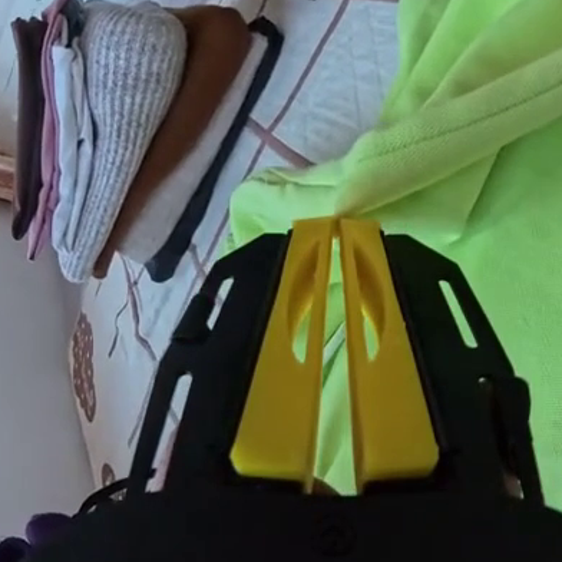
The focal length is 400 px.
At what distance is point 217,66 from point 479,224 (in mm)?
425

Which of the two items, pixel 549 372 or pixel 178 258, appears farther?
pixel 178 258

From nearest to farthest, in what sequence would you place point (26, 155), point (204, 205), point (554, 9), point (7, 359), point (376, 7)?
point (554, 9)
point (376, 7)
point (26, 155)
point (204, 205)
point (7, 359)

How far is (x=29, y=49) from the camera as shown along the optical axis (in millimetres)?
416

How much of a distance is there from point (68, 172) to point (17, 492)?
0.979 metres

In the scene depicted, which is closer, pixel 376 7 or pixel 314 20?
pixel 376 7

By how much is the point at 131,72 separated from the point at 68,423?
1.197 metres

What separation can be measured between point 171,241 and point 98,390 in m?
0.593

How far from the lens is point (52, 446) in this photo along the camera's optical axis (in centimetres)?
112.5

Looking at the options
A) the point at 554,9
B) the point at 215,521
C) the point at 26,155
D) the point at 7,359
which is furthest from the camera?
the point at 7,359

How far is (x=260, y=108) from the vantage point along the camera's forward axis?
55.7 centimetres

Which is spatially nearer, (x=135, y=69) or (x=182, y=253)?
(x=135, y=69)

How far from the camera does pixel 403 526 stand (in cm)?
5.1

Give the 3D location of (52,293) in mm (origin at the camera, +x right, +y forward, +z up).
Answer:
(-1060, 1716, -81)

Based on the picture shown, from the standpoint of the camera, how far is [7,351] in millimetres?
1329

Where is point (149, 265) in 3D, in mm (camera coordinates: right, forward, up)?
(-226, 676, 22)

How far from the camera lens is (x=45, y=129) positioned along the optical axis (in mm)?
474

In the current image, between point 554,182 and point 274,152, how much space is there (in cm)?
36.5

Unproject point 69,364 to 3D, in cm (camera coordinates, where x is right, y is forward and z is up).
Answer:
(-74.4, 131.4, -30.9)

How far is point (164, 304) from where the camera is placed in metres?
0.725

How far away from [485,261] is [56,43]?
0.553 m

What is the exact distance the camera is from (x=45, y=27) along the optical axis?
0.416 meters

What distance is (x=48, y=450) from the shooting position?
1103 millimetres
